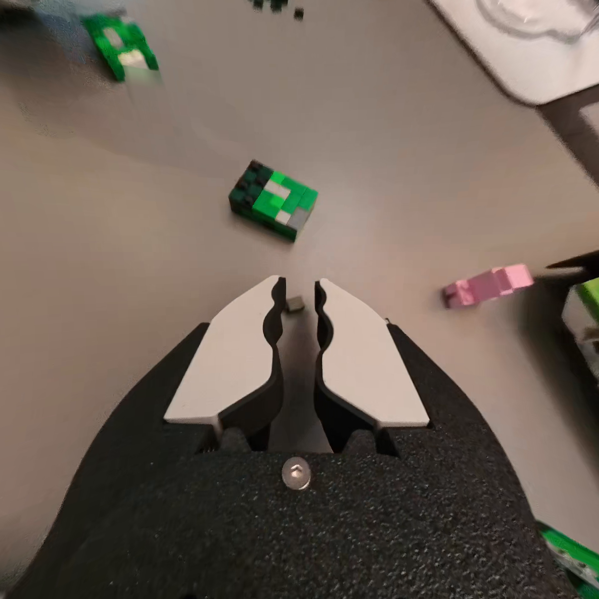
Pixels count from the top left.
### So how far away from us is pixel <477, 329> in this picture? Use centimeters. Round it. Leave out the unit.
17

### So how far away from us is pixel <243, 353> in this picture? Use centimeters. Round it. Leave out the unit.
8

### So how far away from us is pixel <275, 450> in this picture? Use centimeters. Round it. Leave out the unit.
14

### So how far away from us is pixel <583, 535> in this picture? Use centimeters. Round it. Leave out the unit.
14

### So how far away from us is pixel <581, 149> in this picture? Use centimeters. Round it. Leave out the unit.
23

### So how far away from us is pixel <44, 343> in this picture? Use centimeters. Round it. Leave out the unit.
14

